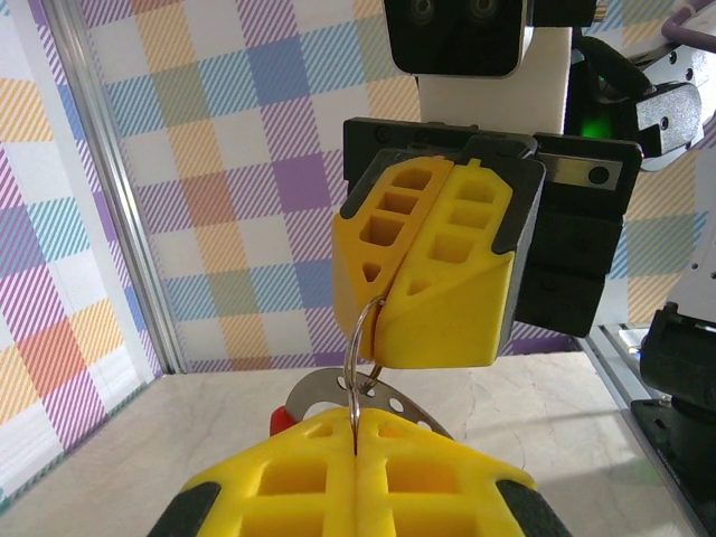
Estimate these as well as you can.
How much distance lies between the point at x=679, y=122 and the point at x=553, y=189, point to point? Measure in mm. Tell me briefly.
Roughly 139 millimeters.
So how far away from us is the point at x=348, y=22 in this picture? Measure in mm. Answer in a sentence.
It's roughly 644 millimeters from the lens.
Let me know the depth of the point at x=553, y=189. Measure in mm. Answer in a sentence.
The camera is 152 millimeters from the point at x=553, y=189.
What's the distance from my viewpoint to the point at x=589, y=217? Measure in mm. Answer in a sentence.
That's 148 millimeters.
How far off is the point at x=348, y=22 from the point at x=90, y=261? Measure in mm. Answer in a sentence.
It's about 565 millimeters.
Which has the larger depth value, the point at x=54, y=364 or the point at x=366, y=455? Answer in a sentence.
The point at x=54, y=364 is deeper.
